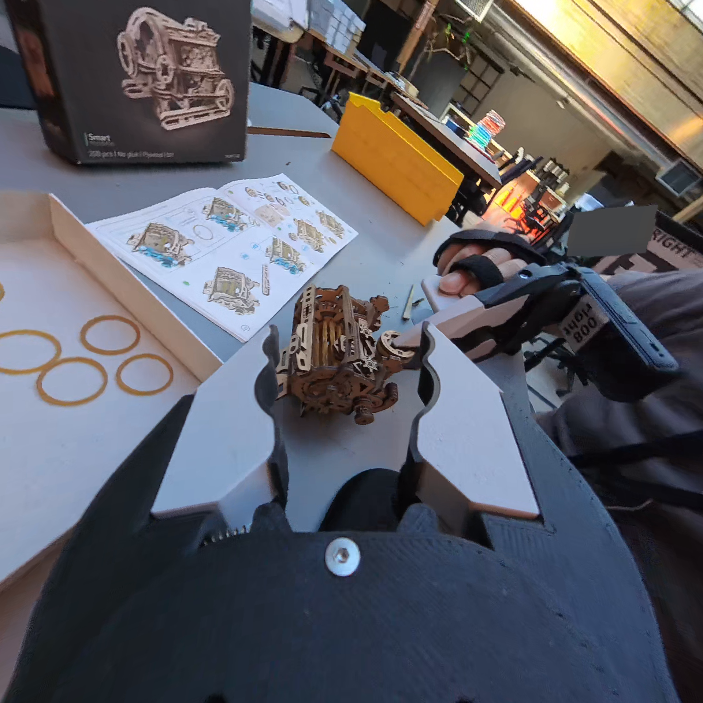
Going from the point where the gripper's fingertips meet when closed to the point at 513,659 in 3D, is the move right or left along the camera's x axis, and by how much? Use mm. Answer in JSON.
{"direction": "right", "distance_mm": 22}

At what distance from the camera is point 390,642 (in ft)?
0.135

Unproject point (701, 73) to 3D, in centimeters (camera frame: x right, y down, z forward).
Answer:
(513.7, -407.8, 433.1)

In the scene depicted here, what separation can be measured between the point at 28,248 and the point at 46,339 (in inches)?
2.78

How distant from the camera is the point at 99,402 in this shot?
6.14 inches

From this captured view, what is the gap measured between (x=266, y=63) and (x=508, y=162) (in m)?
2.752

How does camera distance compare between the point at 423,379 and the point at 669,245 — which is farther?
the point at 669,245

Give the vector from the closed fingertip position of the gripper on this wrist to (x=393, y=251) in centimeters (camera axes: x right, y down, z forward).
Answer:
(7.0, -15.1, 33.4)

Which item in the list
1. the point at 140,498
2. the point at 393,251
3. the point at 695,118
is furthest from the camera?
the point at 695,118

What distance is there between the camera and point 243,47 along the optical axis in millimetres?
304

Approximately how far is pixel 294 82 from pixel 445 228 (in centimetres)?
468.6

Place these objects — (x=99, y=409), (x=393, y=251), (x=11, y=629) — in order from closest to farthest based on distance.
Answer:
(x=11, y=629) → (x=99, y=409) → (x=393, y=251)

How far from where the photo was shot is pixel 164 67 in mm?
251

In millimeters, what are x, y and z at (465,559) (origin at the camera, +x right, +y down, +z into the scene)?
(19, 35, 50)

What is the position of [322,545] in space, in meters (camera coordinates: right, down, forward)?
(-0.005, 0.034, 0.052)

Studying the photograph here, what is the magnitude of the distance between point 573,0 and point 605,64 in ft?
3.481

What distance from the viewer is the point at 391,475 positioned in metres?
0.206

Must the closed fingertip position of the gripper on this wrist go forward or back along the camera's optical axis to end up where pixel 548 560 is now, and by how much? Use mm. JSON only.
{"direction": "back", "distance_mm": 100}

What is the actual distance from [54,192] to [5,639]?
0.266m

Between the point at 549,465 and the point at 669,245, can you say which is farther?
the point at 669,245

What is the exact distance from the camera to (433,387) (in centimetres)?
9.5

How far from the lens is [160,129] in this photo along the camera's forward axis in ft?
0.892

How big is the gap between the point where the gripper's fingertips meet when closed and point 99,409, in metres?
0.139

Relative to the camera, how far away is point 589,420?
350 millimetres

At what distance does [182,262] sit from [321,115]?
0.766 meters

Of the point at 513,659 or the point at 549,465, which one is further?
the point at 549,465

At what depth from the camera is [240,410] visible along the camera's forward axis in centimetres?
8.5
